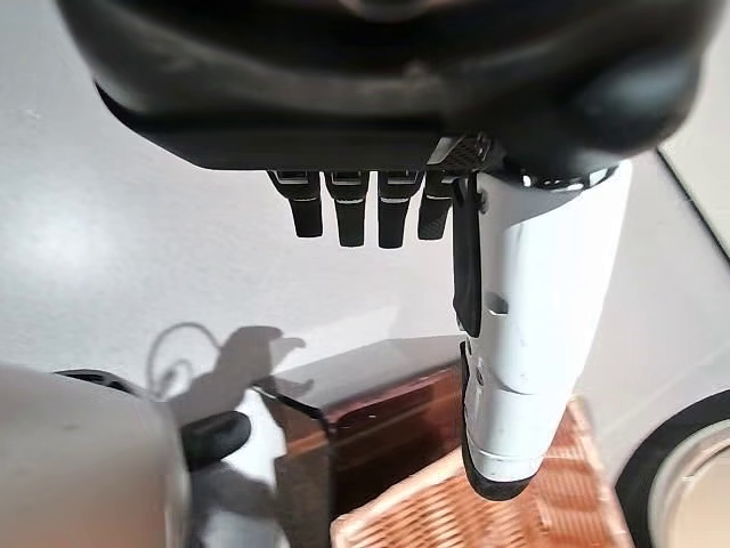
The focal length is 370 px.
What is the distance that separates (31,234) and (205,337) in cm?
28.5

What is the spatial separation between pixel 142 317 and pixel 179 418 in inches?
6.17

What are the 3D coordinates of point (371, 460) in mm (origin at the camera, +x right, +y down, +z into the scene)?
(-1, 153, 296)

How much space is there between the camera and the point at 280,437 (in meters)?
0.556

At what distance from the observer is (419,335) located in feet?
2.308

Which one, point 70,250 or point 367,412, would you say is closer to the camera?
point 367,412

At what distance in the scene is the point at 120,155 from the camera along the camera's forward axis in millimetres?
621

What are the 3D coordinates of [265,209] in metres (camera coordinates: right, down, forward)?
(-0.199, -0.111, 0.681)

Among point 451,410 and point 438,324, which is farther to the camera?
point 438,324

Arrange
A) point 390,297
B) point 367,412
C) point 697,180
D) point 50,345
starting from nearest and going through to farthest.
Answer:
1. point 367,412
2. point 50,345
3. point 390,297
4. point 697,180

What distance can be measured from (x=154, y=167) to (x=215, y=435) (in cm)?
45.2

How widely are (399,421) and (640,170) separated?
1.284 meters

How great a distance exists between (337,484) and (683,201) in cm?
149.5

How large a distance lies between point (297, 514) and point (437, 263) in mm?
505

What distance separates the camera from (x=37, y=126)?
590 millimetres

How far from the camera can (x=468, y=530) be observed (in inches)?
12.57

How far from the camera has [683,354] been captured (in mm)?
974

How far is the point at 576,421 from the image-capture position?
0.351 m

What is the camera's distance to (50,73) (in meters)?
0.628

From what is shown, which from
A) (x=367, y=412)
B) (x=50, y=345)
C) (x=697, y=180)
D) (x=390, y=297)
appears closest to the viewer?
(x=367, y=412)

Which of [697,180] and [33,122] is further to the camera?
[697,180]

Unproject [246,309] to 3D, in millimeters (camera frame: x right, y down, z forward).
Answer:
(-207, 66, 605)

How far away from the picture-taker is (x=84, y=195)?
0.578 m
